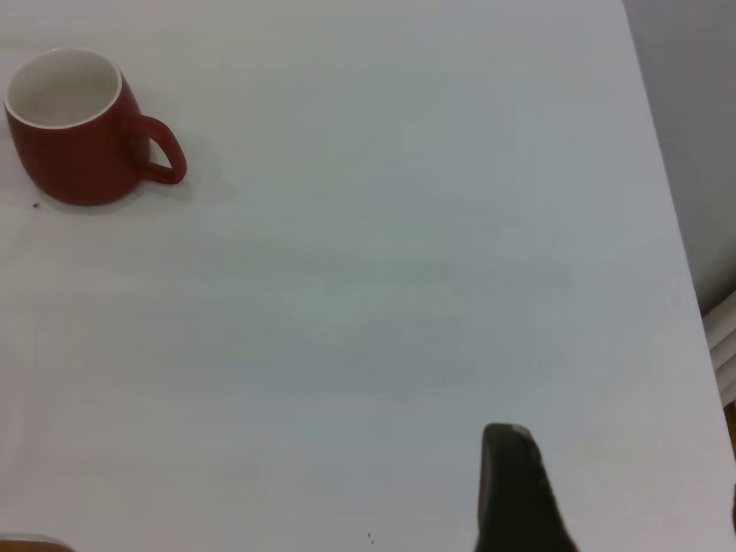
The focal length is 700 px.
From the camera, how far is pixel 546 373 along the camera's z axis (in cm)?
50.3

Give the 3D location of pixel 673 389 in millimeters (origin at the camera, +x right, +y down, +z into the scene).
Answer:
(222, 77, 504)

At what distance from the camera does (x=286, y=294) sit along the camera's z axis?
52.1 cm

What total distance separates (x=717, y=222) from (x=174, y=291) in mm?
853

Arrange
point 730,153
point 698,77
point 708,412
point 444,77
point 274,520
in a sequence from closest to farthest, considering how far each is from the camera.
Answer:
point 274,520 → point 708,412 → point 444,77 → point 698,77 → point 730,153

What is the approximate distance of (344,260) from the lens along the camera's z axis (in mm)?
540

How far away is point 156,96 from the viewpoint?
0.608 metres

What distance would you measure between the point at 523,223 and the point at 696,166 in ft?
1.611

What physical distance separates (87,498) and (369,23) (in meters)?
0.483

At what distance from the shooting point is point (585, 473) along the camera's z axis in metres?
0.468

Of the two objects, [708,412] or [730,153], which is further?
[730,153]

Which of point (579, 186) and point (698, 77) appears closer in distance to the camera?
point (579, 186)

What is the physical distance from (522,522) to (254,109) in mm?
561

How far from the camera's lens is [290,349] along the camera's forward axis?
0.499 meters

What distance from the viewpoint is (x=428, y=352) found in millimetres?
505

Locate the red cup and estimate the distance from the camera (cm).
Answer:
(79,125), 47.2 cm

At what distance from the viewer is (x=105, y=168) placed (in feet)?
1.675

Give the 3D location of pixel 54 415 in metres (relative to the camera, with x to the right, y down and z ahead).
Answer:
(-0.202, 0.088, 0.464)
